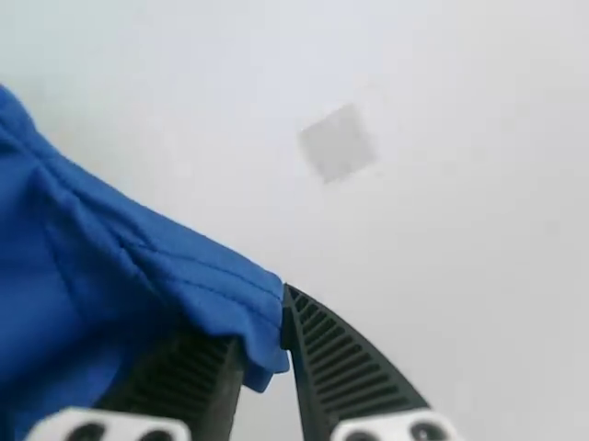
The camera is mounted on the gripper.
(1) From the camera's viewpoint, is the spot at pixel (433, 384) closer in than the spot at pixel (179, 350)? Reply YES or NO.
Solution: NO
(2) From the camera's viewpoint, is the spot at pixel (544, 21) closer in than the spot at pixel (196, 396)? Reply YES or NO.
Solution: NO
(3) how far away is the spot at pixel (201, 27) from the camera in this shot
Give it in centimetres. Don't use digits.
Solution: forty-one centimetres
(4) Measure the straight-line distance from the spot at pixel (544, 21) to the spot at pixel (196, 396). Give it in centimetres. Don't use digits.
Solution: forty-seven centimetres
(5) Say the depth of the spot at pixel (420, 56). Give it in centimetres. Don't use digits.
Solution: forty-one centimetres
